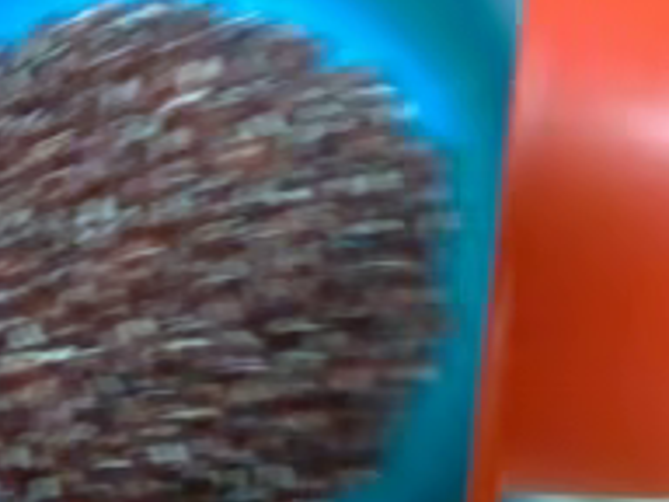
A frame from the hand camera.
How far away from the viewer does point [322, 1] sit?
About 24.3cm.
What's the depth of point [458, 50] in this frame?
It's about 22.4cm away.
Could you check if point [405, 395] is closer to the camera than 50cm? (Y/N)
Y.
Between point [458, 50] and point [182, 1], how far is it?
About 6.4cm apart.
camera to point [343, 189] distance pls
24.3cm or so.
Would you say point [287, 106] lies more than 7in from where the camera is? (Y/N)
Y.
